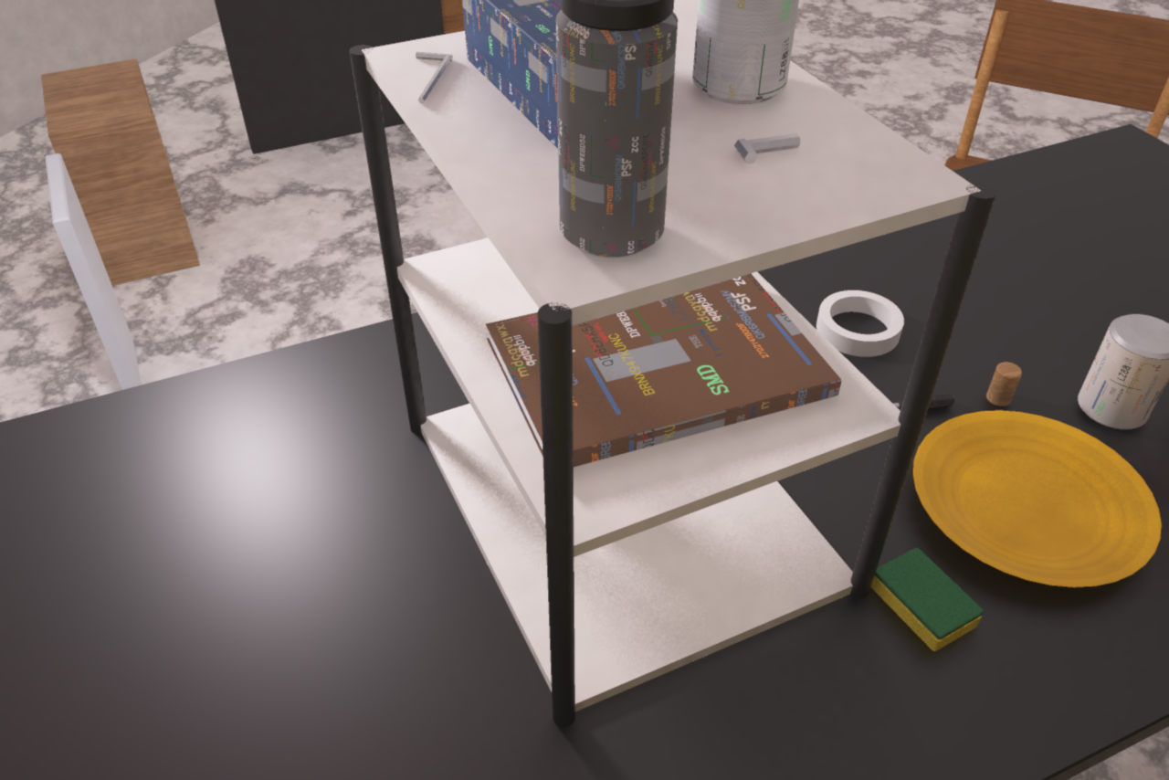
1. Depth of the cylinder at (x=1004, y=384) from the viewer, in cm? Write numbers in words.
One hundred eleven centimetres.
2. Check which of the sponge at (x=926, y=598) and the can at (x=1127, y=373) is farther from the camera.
The can.
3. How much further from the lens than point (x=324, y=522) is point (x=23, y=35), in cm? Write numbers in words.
Two hundred forty-three centimetres.
